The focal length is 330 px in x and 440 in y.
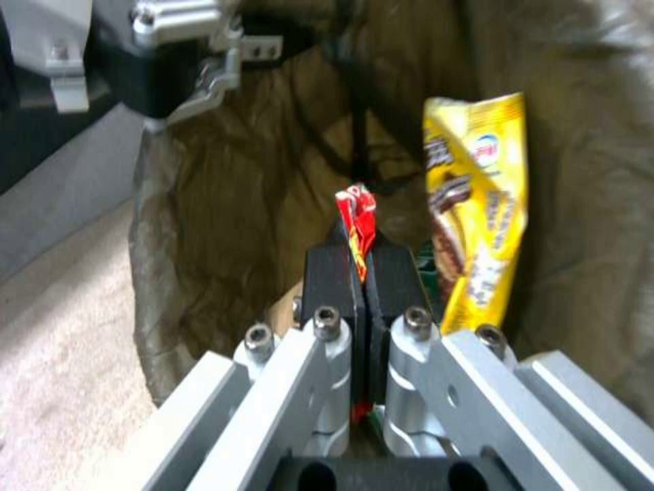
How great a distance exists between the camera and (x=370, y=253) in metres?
0.12

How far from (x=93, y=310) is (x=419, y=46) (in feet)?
2.64

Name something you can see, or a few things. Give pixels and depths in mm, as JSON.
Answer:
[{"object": "small red wrapper", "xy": [357, 217], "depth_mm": 127}]

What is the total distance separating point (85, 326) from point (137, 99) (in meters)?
0.75

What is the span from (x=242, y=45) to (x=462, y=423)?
171 millimetres

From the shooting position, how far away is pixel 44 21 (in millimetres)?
121

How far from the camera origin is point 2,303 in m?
0.85

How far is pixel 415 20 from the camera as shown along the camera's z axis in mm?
207

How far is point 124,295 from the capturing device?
0.72 m

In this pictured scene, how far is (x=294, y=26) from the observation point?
0.20 meters

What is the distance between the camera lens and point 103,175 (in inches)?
31.93

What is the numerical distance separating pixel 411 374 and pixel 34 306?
1.04 meters

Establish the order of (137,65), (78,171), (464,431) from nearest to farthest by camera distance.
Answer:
1. (464,431)
2. (137,65)
3. (78,171)

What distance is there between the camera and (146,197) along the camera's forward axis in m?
0.19

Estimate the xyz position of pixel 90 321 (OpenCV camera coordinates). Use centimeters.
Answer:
(-52.2, 12.3, 72.0)

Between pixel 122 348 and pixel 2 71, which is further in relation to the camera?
pixel 122 348

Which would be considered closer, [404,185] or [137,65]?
[137,65]

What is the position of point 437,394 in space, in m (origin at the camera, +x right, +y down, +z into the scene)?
(0.027, 0.027, 0.081)
